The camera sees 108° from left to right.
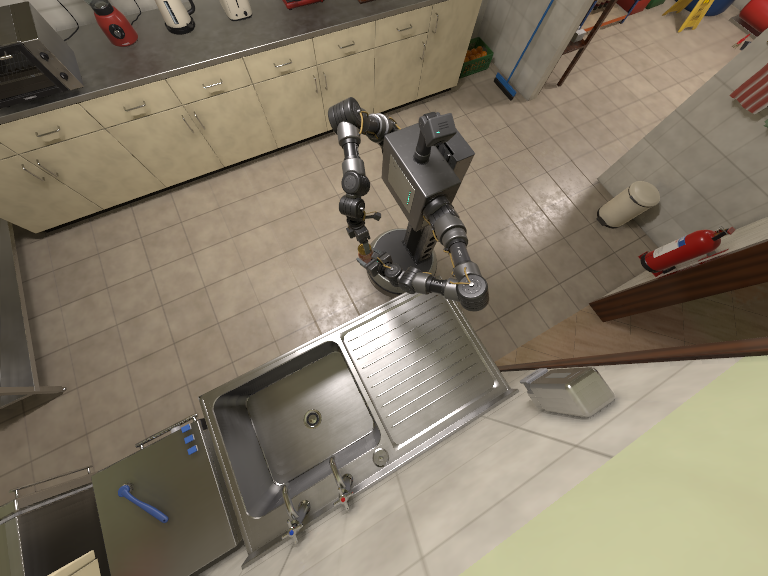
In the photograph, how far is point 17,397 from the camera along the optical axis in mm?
1731

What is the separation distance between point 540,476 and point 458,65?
11.167ft

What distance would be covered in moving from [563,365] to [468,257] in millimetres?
642

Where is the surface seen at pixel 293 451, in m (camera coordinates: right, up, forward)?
(-0.443, -0.800, 1.357)

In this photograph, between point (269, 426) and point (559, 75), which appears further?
point (559, 75)

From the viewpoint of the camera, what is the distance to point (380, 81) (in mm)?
2486

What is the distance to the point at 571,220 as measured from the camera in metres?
2.61

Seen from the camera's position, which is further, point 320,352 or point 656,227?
point 656,227

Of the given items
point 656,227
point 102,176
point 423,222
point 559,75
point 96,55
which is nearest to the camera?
point 423,222

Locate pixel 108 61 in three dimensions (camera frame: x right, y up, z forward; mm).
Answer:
(-1706, 1402, 1718)

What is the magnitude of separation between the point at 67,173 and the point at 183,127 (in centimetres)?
83.5

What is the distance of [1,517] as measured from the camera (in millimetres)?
1040

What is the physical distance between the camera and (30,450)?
181.4 centimetres

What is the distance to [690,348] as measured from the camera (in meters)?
0.73

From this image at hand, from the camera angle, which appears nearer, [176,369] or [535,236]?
[176,369]

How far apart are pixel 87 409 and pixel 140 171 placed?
1.77m

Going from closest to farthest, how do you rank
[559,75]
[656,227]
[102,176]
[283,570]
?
[283,570], [102,176], [656,227], [559,75]

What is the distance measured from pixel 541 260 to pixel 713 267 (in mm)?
1036

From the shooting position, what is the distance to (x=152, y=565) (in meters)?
1.12

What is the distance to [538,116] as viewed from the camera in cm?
301.4

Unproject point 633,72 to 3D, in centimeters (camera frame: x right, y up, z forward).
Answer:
(299.3, 258.5, 332.9)

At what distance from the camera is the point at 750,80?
1.66 m

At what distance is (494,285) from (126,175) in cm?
305.0
